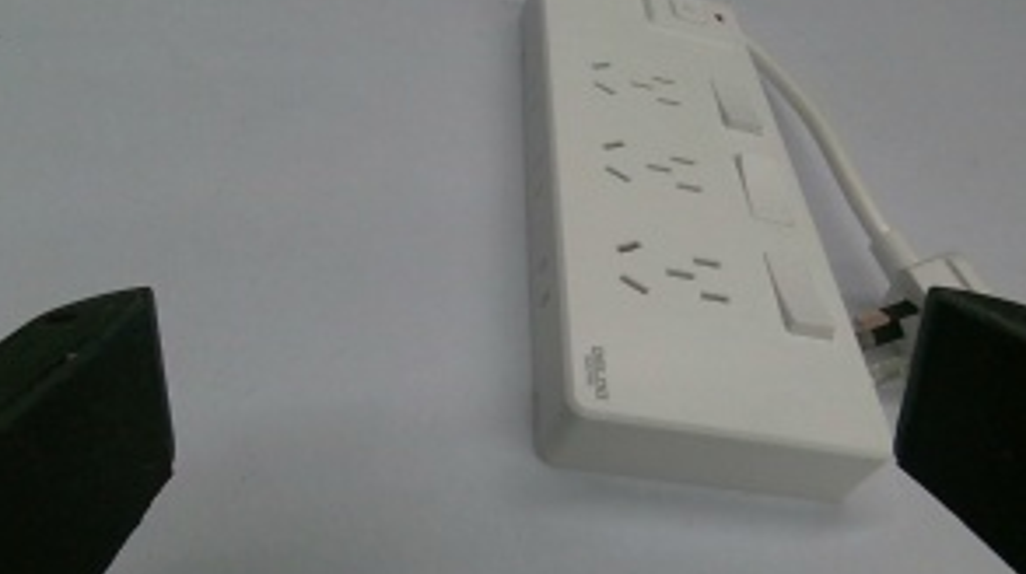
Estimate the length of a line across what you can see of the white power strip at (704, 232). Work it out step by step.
True size ≈ 9.0 cm
Endpoints: (528, 237), (815, 229)
Size in pixels = √((815 − 528)² + (237 − 229)²) = 287 px
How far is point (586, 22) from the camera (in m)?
0.283
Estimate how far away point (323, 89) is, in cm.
26.2
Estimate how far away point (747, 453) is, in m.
0.185
